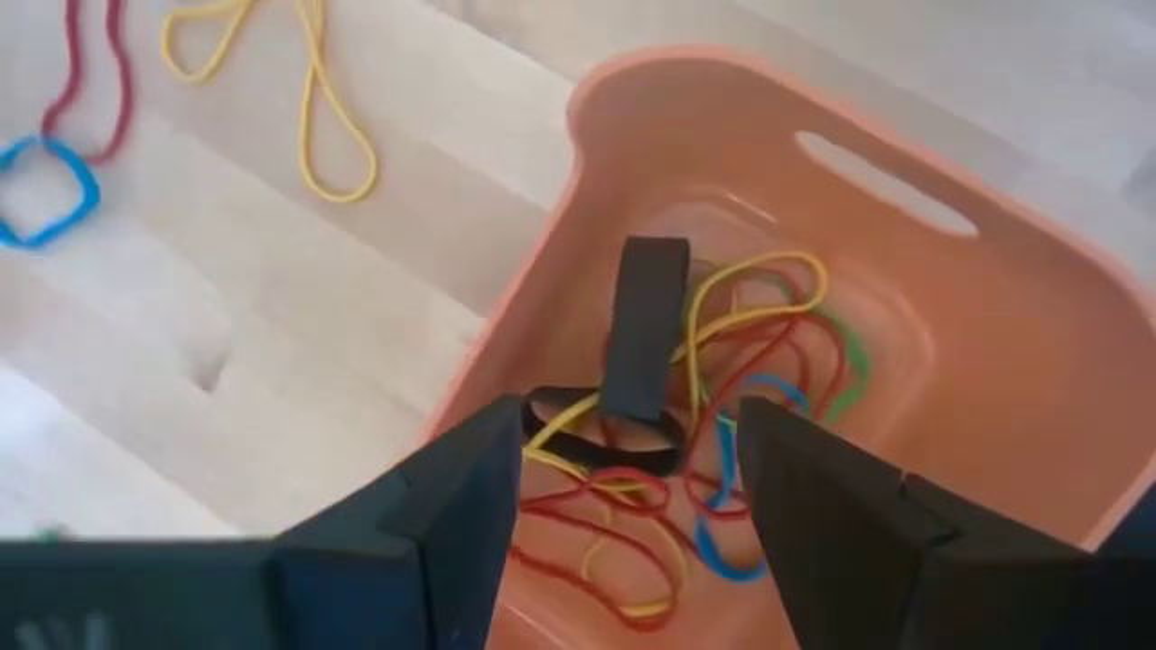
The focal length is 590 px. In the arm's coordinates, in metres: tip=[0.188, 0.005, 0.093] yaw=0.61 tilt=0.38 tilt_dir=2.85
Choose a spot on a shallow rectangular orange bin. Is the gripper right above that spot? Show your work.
Shallow rectangular orange bin: at (1001, 318)
Where the gripper would land: (670, 366)
Error right in the image ≈ 0.085 m
Error up in the image ≈ 0.017 m
Image right, in the arm's axes = (cos(yaw), sin(yaw)) = (cos(0.61), sin(0.61)) = (0.820, 0.573)
Image up, in the arm's axes = (-sin(yaw), cos(yaw)) = (-0.573, 0.820)
Move = error right × image right + error up × image up = 0.085 × (0.820, 0.573) + 0.017 × (-0.573, 0.820) = (0.060, 0.063) m
Target = tip + move = (0.188, 0.005) + (0.060, 0.063) = (0.248, 0.068) m
Length of the move = √(0.060² + 0.063²) = 0.087 m
Lined up (within 0.02 m)? 0.087 ≥ 0.02, so no
